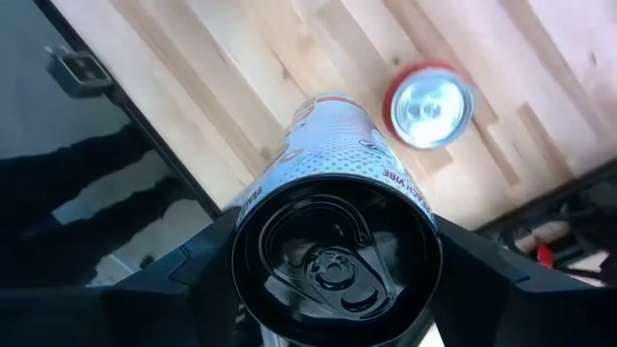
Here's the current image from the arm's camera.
- depth at the tall slim white can located at (x=328, y=173): 0.075 m.
- depth at the red can located at (x=430, y=106): 0.216 m.
- the red can located at (x=430, y=106) width: 0.058 m.
- range the red can located at (x=430, y=106) to the tall slim white can located at (x=328, y=173): 0.168 m.
